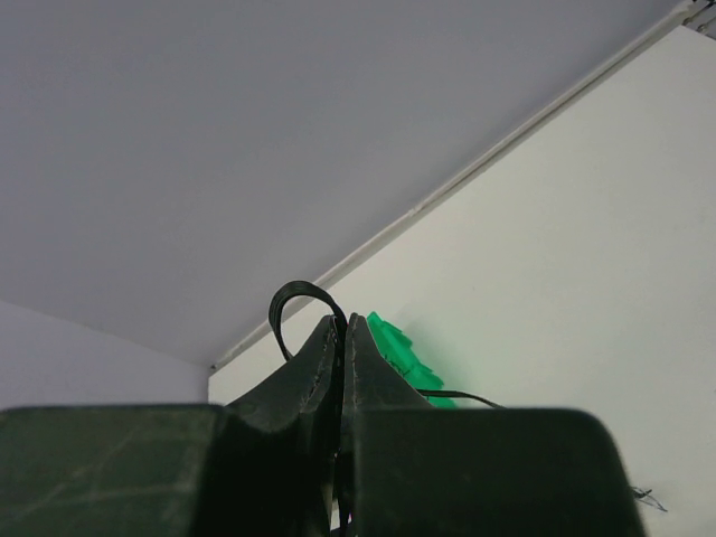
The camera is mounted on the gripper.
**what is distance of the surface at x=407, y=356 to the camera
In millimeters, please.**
Estimated at 599 millimeters.

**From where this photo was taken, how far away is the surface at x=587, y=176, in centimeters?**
The surface at x=587, y=176 sits about 62.9 centimeters away.

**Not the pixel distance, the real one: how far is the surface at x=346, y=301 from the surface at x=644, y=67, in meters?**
I get 0.606 meters.

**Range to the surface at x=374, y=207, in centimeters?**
About 82.6 centimeters from the camera.

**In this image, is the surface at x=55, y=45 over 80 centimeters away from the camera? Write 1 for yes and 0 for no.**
0

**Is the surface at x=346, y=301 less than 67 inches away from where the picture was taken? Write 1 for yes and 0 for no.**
1

